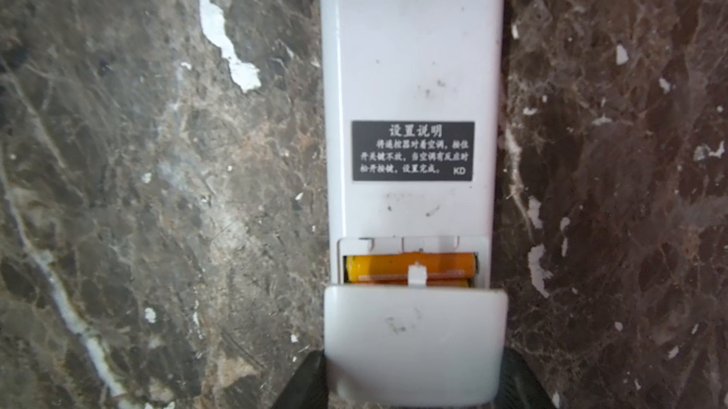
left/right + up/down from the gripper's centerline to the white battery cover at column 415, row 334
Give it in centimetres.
right 0.3 / up 1.5

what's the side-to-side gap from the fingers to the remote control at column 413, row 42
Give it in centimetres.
right 0.3

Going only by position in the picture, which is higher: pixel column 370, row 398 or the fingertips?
the fingertips

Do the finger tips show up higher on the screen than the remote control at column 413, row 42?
no

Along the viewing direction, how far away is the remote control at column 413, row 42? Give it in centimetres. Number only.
9.6

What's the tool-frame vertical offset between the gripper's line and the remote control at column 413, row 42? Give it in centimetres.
up 7.8

